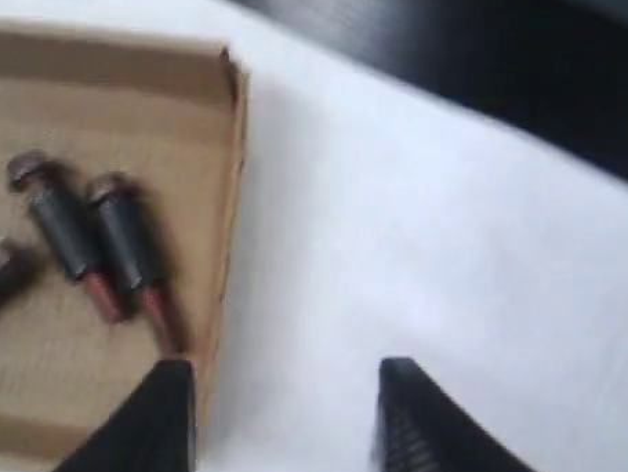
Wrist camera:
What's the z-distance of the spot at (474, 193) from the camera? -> 0.279m
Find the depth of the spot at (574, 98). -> 0.293m
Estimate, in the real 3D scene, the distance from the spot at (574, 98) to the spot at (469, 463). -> 0.244m
